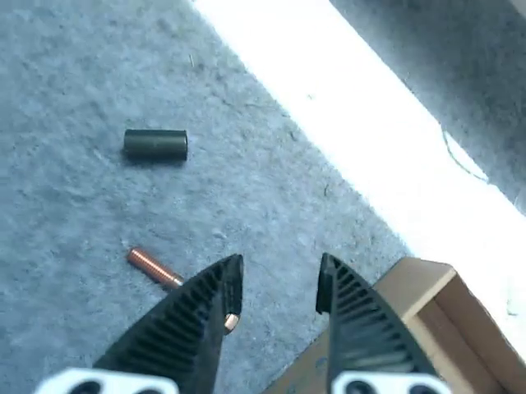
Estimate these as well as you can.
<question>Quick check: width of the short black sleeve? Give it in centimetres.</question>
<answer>1.9 centimetres</answer>
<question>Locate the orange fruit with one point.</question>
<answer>not visible</answer>
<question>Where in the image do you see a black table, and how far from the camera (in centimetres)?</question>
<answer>not found</answer>
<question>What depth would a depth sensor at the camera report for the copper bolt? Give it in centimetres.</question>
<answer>21.6 centimetres</answer>
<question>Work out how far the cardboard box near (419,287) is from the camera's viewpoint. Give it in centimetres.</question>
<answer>21.1 centimetres</answer>
